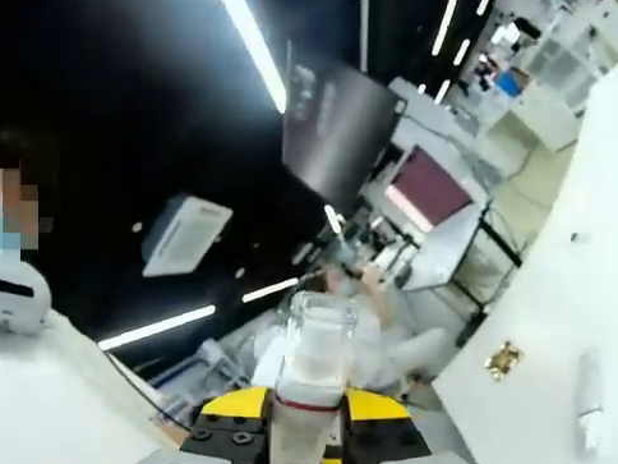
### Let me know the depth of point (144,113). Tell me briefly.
About 1.637m.

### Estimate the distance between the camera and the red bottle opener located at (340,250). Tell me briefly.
I can't spot any red bottle opener.

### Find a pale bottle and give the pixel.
(308,387)

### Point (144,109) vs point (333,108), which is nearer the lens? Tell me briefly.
It's point (333,108).

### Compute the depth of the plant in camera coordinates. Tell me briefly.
I don't see any plant in this image.

